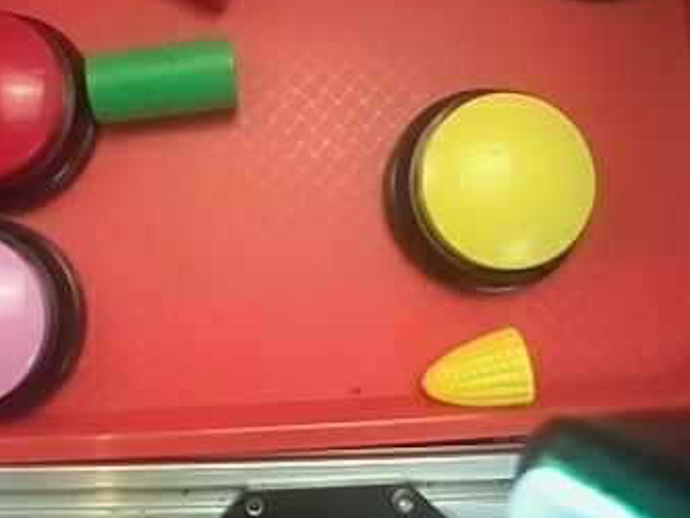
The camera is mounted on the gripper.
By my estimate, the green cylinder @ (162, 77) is 0.27 m from the camera.
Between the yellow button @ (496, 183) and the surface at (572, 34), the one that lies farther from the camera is the surface at (572, 34).
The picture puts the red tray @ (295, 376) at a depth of 0.29 m.
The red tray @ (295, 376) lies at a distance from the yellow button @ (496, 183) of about 0.11 m.
